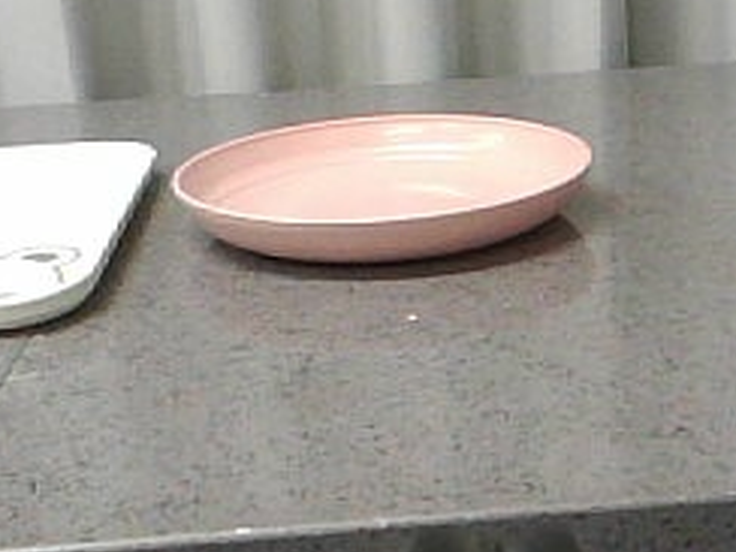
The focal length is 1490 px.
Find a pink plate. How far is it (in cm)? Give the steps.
Position in the image: (369, 188)
Opposite edges: (173, 188), (574, 188)
Size in pixels = 574 − 173 = 401 px
True size ≈ 18.8 cm
Distance from the camera = focal length × true size ÷ size in pixels = 1490 × 18.8 ÷ 401 = 69.9 cm
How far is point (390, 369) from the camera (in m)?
0.544
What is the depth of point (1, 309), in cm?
59.0
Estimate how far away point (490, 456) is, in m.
0.472
